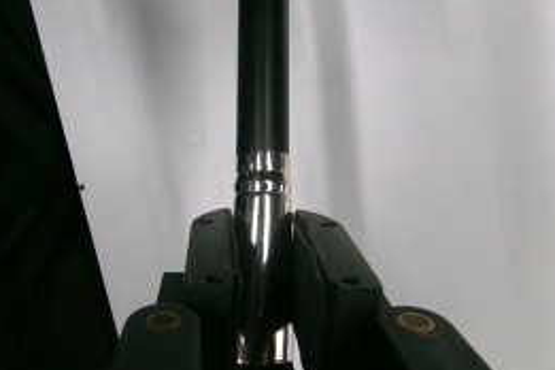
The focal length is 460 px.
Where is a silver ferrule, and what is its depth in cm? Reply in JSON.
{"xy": [262, 181], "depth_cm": 8.5}
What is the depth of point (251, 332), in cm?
8.5
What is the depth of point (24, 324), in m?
0.31
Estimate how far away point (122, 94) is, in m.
0.19
